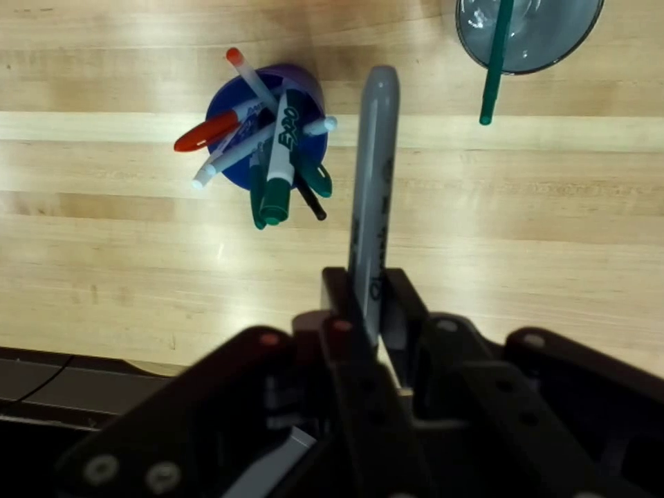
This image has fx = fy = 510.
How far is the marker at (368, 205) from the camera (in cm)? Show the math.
Actual size ≈ 1.1 cm
Endpoints: (352, 204), (389, 207)
Size in pixels = √((389 − 352)² + (207 − 204)²) = 37 px
Distance from the camera = focal length × actual size ÷ size in pixels = 510 × 1.1 ÷ 37 = 15.2 cm
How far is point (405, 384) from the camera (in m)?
0.14
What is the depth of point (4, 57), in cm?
42.3
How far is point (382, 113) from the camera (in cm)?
15.1
